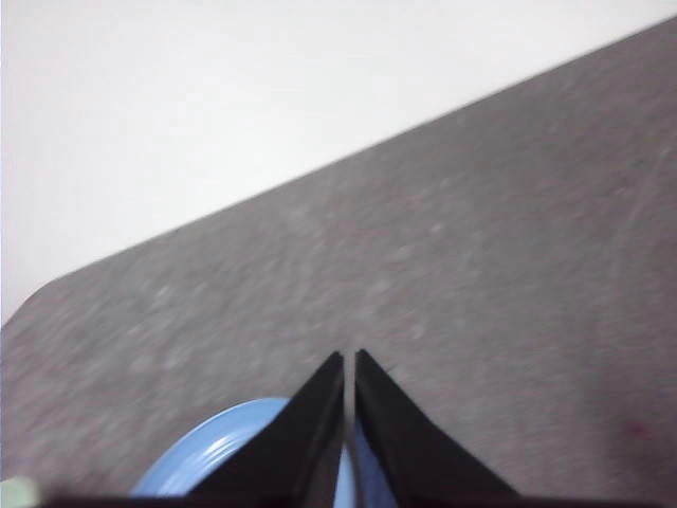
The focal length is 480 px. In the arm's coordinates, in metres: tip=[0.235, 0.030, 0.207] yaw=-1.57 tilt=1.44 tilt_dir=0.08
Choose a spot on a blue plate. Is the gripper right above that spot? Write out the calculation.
Blue plate: at (219, 436)
Going straight down, the gripper lands: below the image
Error right in the image ≈ -0.202 m
Error up in the image ≈ 0.166 m
Image right, in the arm's axes = (cos(yaw), sin(yaw)) = (cos(-1.57), sin(-1.57)) = (0.001, -1.000)
Image up, in the arm's axes = (-sin(yaw), cos(yaw)) = (1.000, 0.001)
Move = error right × image right + error up × image up = -0.202 × (0.001, -1.000) + 0.166 × (1.000, 0.001) = (0.166, 0.202) m
Goal = tip + move = (0.235, 0.030) + (0.166, 0.202) = (0.401, 0.232) m
Distance to move = √(0.166² + 0.202²) = 0.261 m
Lined up (within 0.02 m)? 0.261 ≥ 0.02, so no
